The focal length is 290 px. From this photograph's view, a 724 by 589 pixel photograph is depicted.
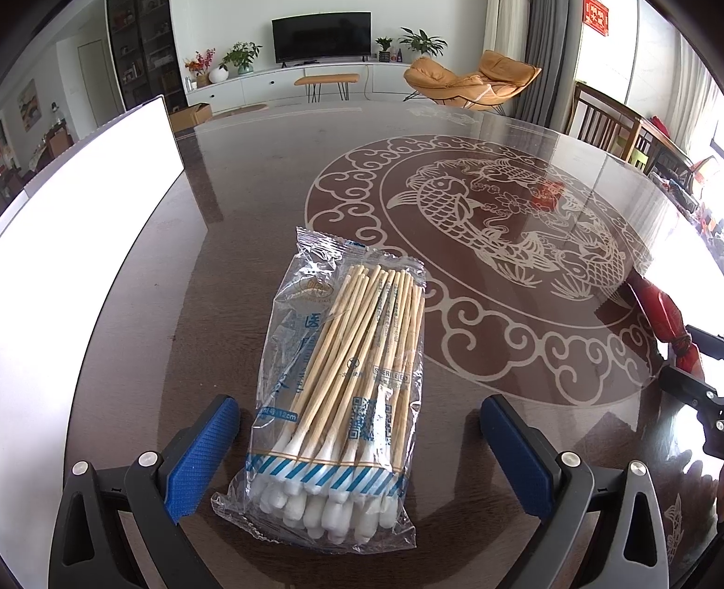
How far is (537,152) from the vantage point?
320mm

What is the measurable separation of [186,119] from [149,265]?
266.0cm

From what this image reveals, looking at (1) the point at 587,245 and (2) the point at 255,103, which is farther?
(2) the point at 255,103

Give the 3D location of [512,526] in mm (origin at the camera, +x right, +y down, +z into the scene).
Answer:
(63, 93, 77)

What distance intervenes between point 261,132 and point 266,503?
0.402 metres

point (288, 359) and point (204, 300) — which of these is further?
point (204, 300)

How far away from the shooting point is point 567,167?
0.997 feet

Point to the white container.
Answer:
[76,236]

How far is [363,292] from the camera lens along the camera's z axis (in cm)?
13.1

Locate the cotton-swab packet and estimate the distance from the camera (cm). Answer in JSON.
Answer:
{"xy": [338, 388], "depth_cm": 9.5}

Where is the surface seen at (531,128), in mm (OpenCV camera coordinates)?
(320, -322, 410)

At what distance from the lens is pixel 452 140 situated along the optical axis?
1.000 feet

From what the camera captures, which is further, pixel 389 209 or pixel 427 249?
pixel 389 209

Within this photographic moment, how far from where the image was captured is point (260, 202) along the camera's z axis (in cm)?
21.0

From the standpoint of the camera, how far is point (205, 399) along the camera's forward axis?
0.370 ft

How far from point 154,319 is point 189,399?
2.50 inches

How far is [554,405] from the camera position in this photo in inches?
4.33

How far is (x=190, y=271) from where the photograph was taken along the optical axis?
6.44 inches

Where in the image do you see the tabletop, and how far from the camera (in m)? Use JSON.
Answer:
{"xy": [253, 187], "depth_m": 0.226}

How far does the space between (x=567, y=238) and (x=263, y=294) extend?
0.235m
